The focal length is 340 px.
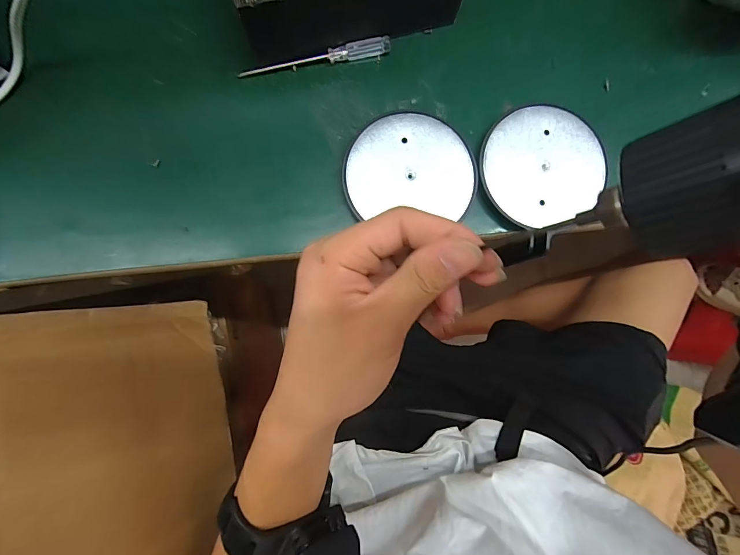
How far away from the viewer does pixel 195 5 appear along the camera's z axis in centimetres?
25.8

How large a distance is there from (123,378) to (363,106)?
274 millimetres

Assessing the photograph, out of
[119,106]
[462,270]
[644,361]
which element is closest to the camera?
[462,270]

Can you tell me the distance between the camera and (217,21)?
257 millimetres

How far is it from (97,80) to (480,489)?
447 millimetres

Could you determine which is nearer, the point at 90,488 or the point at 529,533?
the point at 90,488

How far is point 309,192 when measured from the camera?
0.265 metres

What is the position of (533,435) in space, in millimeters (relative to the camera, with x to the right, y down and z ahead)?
(185, 179, 390)

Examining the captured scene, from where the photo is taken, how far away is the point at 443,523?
27.7cm

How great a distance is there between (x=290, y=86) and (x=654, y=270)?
1.691ft

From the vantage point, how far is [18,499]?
199mm

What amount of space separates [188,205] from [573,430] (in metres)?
0.471

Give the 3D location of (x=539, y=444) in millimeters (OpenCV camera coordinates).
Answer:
(188, 185, 384)

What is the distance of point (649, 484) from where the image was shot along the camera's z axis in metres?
0.621

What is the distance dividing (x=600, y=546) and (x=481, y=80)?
0.357 metres

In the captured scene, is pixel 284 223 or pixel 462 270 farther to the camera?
pixel 284 223

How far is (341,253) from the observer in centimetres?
15.3

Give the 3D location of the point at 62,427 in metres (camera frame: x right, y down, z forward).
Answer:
(-0.198, 0.097, 0.222)

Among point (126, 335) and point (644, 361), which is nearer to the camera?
point (126, 335)

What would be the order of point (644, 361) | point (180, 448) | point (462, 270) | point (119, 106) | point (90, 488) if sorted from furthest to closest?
point (644, 361), point (180, 448), point (119, 106), point (90, 488), point (462, 270)

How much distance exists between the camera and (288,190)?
0.263 meters

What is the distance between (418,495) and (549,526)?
0.108m

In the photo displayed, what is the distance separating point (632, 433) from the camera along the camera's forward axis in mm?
418
